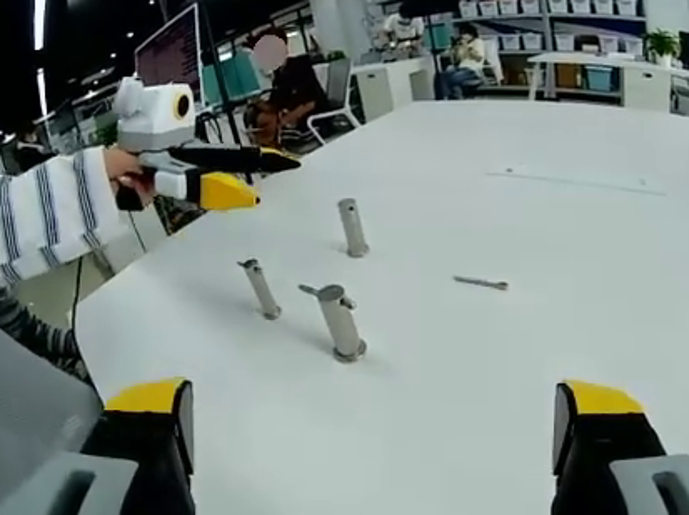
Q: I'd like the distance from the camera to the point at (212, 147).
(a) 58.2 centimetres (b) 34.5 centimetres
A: (b)
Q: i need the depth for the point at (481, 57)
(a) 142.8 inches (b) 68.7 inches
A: (a)
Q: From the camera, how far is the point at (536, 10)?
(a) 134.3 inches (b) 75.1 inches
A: (a)
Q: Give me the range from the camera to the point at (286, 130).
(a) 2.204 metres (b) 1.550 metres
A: (a)
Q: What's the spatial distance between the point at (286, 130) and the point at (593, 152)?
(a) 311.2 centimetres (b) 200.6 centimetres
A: (b)
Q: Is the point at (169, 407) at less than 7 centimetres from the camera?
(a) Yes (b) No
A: (b)
